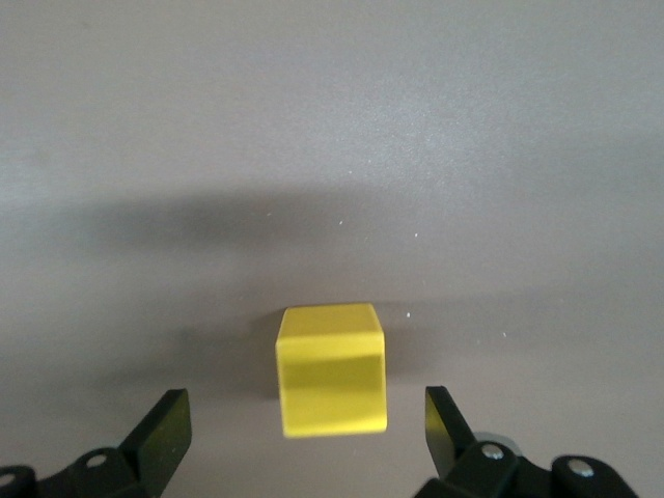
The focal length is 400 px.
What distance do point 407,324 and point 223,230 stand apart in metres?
0.115

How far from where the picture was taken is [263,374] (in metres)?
0.231

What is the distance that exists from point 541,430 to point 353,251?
160 millimetres

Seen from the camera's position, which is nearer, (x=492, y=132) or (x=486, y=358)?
(x=492, y=132)

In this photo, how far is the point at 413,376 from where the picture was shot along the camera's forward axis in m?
0.234

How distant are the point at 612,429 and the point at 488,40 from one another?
23.8 centimetres

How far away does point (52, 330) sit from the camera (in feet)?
0.732

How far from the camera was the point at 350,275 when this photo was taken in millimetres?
223

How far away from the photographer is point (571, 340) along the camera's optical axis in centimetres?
23.3

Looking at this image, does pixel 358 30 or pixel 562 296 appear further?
pixel 562 296

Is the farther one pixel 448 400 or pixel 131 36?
pixel 131 36

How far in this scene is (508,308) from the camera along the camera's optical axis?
228mm

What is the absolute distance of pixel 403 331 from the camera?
0.229 metres

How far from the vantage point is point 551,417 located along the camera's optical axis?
9.47 inches

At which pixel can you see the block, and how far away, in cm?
[332, 367], 18.6 cm

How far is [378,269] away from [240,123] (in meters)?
0.106

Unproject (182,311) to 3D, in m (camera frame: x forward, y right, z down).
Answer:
(0.223, -0.085, 0.034)

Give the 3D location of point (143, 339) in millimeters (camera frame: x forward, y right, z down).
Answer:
(225, -108, 50)
